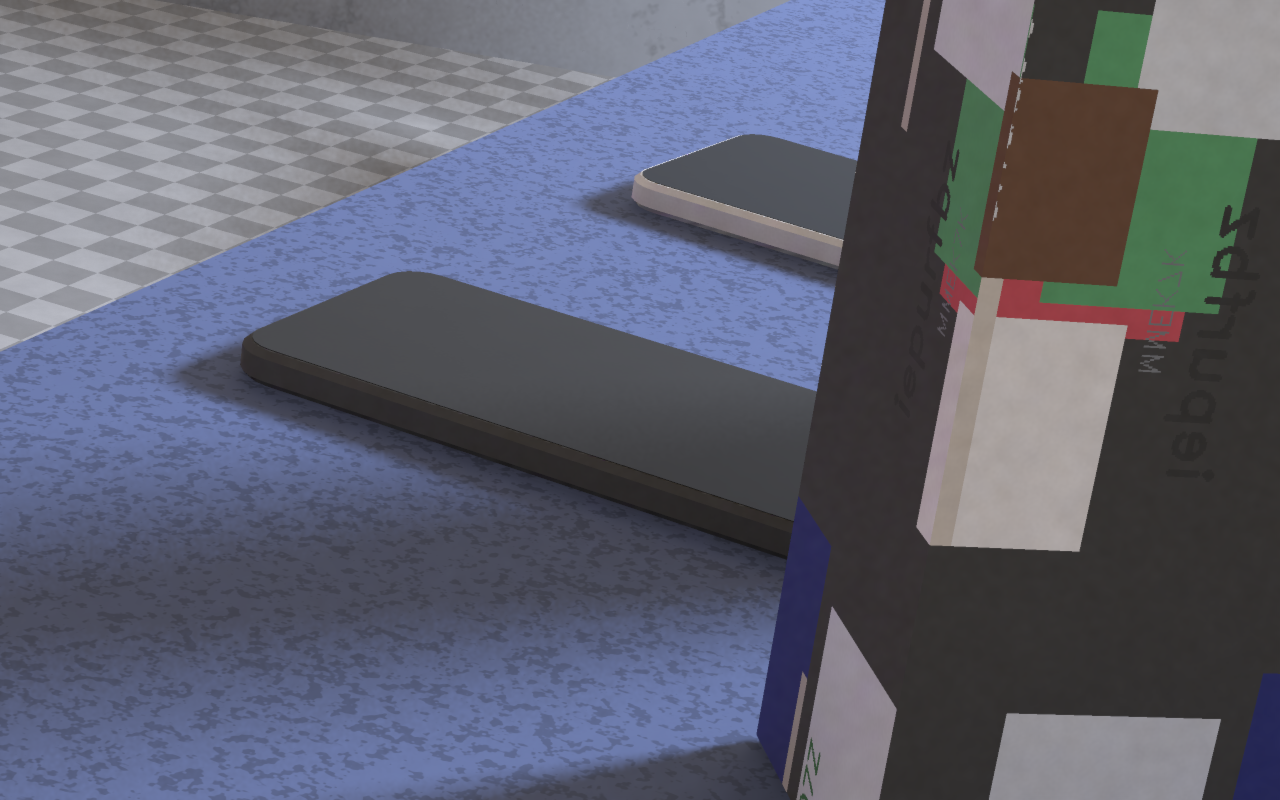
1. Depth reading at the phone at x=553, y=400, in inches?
24.6
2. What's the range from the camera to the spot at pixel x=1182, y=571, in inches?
17.4
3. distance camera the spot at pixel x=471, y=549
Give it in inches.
22.3
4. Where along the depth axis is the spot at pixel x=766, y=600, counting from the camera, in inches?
22.2
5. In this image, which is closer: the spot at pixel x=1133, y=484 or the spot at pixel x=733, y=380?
spot at pixel x=1133, y=484
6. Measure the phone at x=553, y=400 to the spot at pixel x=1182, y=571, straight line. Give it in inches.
8.2
